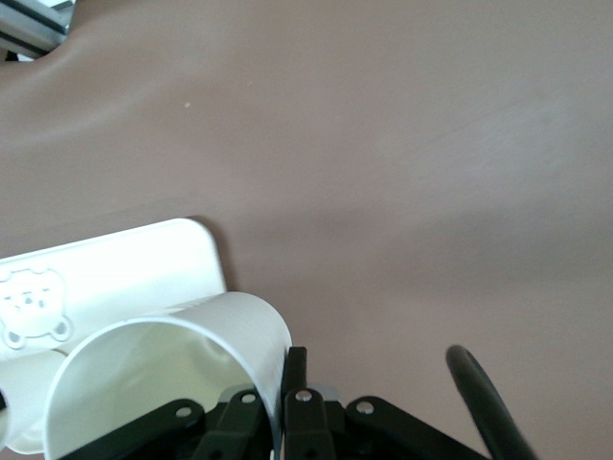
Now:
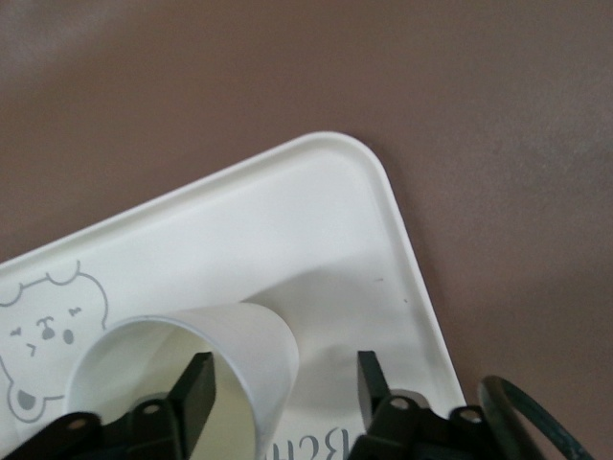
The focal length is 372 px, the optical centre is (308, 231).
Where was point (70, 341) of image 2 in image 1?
[42, 306]
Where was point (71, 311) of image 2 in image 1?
[43, 290]
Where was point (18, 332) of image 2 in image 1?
[9, 298]
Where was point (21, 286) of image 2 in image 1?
[11, 271]
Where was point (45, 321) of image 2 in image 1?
[26, 294]
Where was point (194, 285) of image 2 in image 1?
[116, 284]
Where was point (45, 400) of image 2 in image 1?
[26, 338]
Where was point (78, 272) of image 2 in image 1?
[48, 268]
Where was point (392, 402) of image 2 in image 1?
on the gripper
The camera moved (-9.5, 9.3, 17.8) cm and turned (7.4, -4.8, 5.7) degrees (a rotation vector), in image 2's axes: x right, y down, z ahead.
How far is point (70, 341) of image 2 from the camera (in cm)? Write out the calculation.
Same point in image 1: (42, 306)
Lens distortion: small
With the camera's turn undone = (42, 306) rotated by (-7.4, 4.8, -5.7) degrees = (88, 377)
Shift in y = 377 - 341 = 36 px
Pixels from centre = 377 - 231 = 146 px
Depth = (focal length * move down - pixels from centre * move ahead) / shift = (372 * 9.3 - 146 * 17.8) / 36 = (3459.6 - 2598.8) / 36 = 860.8 / 36 = 23.9 cm
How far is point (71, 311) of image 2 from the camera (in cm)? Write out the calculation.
Same point in image 1: (43, 290)
Lens distortion: small
With the camera's turn undone = (43, 290) rotated by (-7.4, 4.8, -5.7) degrees = (89, 360)
Shift in y = 360 - 311 = 49 px
Pixels from centre = 360 - 231 = 129 px
Depth = (focal length * move down - pixels from centre * move ahead) / shift = (372 * 9.3 - 129 * 17.8) / 49 = (3459.6 - 2296.2) / 49 = 1163.4 / 49 = 23.7 cm
